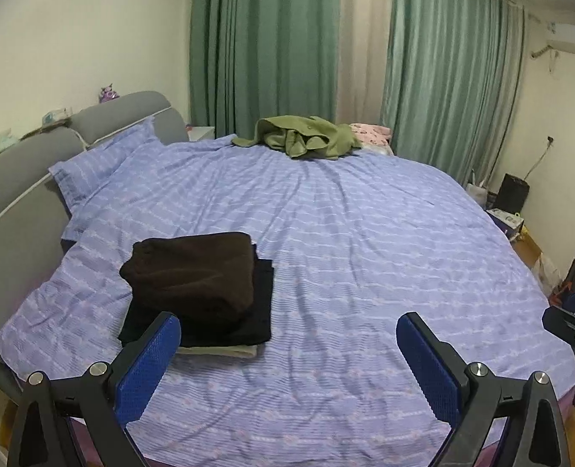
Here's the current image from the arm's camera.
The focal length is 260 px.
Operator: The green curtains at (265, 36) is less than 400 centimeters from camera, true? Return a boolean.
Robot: true
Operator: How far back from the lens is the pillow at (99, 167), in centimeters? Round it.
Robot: It's about 82 centimeters away.
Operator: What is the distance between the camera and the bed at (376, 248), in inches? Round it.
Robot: It's 31 inches away.
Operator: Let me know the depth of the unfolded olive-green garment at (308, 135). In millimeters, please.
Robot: Maybe 1426 millimeters.
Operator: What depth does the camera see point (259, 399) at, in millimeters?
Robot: Its depth is about 425 millimeters.
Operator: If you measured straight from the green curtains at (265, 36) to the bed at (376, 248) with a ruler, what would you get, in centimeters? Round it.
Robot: Around 208 centimeters, point to point.
